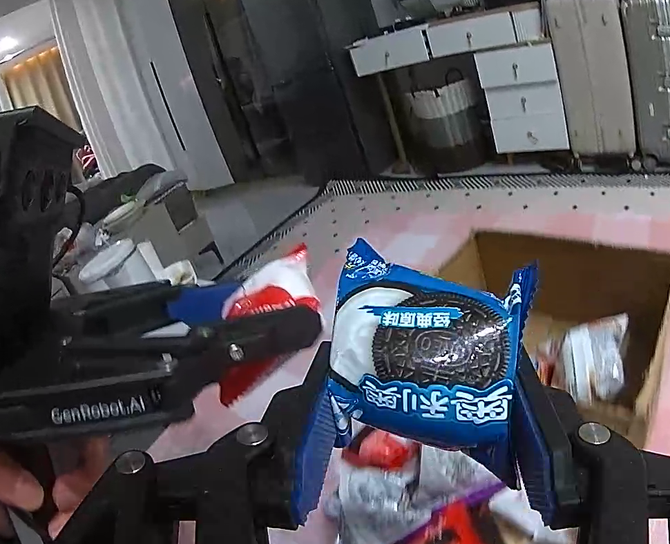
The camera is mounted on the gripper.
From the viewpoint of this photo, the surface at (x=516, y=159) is 1.85 metres away.
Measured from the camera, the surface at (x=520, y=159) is 1.84 metres away.
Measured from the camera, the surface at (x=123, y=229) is 1.32 metres away.
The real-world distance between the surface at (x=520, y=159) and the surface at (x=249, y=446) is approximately 2.06 metres.
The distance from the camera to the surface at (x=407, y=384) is 0.10 metres.
